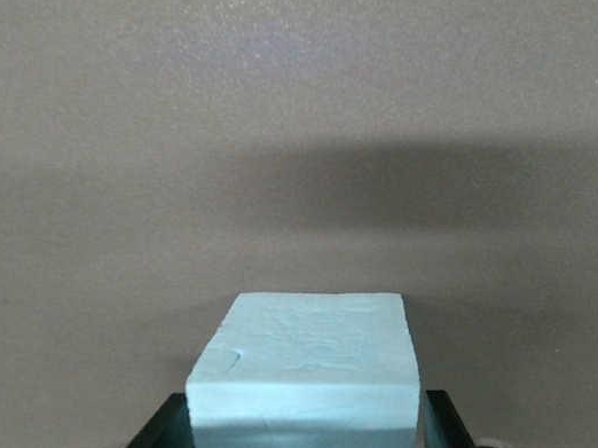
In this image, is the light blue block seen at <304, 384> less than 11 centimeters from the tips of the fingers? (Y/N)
Y

